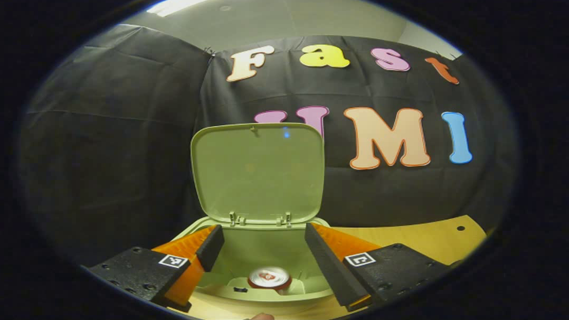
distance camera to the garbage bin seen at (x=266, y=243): 0.251 m.
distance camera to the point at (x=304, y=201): 0.243 m.
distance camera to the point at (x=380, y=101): 0.552 m.
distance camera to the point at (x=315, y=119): 0.625 m.
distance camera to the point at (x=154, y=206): 0.506 m.
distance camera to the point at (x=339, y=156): 0.616 m.
